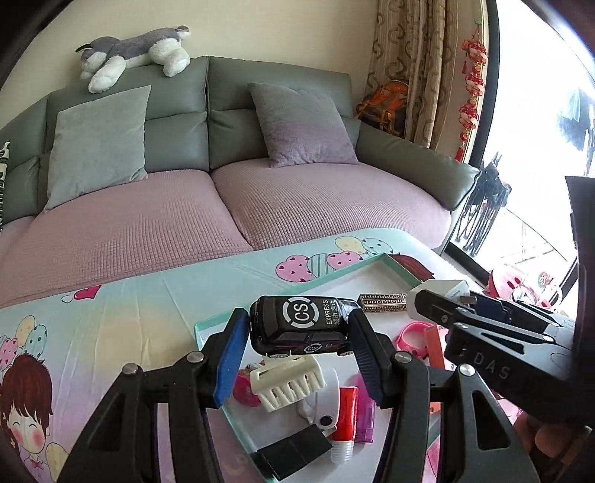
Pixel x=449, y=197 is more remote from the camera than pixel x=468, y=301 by 0.600 metres.
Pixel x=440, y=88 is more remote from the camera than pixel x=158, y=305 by 0.553 metres.
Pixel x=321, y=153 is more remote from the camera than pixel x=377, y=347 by 0.715 metres.
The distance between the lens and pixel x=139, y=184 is 0.535 metres.
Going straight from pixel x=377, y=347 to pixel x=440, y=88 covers 1.406 metres.
